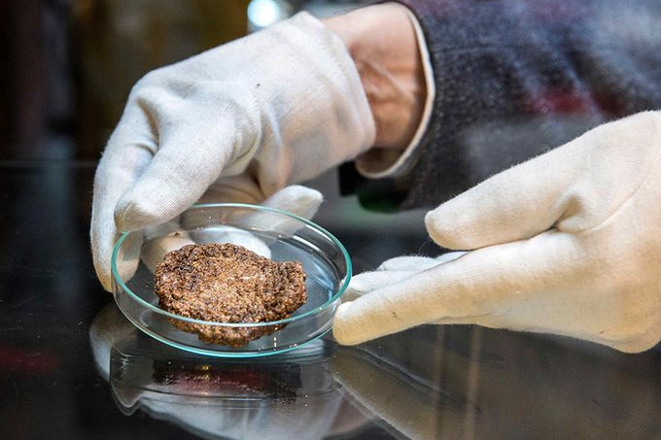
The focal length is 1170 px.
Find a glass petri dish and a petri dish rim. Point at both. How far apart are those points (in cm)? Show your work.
Glass petri dish: pixel (234, 230), depth ≈ 54.2 cm
Petri dish rim: pixel (241, 325), depth ≈ 45.1 cm
Gap across the image ≈ 3.9 cm
Depth gap = 54.2 - 45.1 = 9.1 cm
Distance = sqrt(gap across the image^2 + depth gap^2) = sqrt(3.9^2 + 9.1^2) = 9.9 cm
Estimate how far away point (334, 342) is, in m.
0.48
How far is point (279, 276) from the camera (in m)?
0.49
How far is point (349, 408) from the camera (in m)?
0.46
